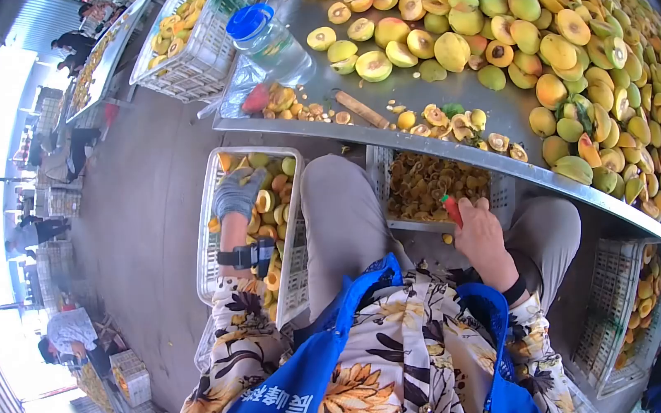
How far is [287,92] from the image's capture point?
501mm

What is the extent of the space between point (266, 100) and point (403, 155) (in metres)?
0.469

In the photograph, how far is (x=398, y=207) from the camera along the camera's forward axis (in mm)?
755

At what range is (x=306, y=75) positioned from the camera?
503 mm

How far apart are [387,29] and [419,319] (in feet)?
1.645

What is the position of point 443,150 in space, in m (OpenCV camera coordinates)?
(0.170, -0.086, 0.349)

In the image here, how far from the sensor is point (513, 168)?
306 millimetres

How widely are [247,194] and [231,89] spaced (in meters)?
0.277

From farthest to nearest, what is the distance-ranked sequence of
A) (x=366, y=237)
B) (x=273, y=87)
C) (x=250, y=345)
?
1. (x=273, y=87)
2. (x=366, y=237)
3. (x=250, y=345)

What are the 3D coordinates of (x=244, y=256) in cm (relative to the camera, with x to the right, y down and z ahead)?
(-13.5, 7.7, 37.6)

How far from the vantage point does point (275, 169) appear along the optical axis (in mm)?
714

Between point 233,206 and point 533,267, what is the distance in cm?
49.0

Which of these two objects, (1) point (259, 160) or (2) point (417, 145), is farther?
(1) point (259, 160)

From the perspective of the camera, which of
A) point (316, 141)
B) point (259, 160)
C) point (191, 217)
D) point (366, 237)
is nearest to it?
point (366, 237)

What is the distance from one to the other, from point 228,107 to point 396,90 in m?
0.357

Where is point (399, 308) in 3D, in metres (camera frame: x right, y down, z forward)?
(0.086, 0.126, 0.288)

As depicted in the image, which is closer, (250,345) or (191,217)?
(250,345)

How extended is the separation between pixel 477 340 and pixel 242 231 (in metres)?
0.367

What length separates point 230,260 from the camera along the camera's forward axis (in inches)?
14.21

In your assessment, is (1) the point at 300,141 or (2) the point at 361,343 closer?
(2) the point at 361,343

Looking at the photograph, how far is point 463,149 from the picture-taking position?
34.1 cm

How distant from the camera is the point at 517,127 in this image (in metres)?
0.350

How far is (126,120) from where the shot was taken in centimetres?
153.6
